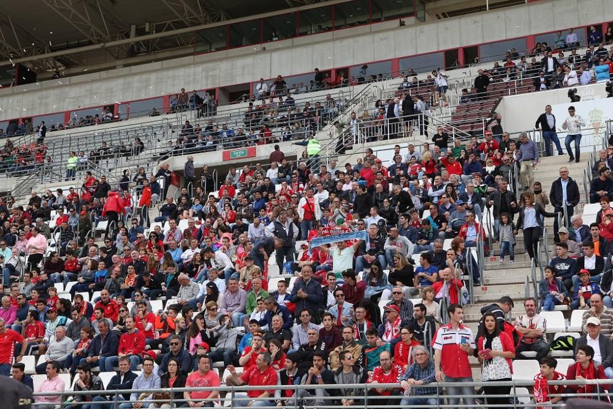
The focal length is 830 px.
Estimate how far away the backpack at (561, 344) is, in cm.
996.1
